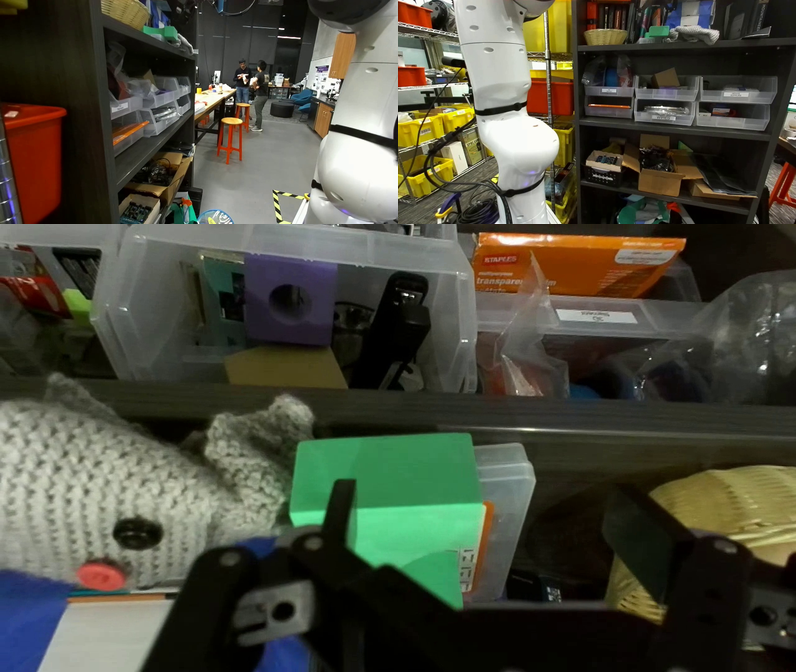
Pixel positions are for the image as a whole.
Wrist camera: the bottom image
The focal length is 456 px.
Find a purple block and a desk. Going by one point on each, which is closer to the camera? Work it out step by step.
Purple block: pixel (290, 332), depth ≈ 41.3 cm
Desk: pixel (622, 411), depth ≈ 24.8 cm
Depths: 24.8 < 41.3
Closer: desk
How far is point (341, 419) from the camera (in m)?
0.228
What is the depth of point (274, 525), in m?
0.199
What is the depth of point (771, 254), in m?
0.428
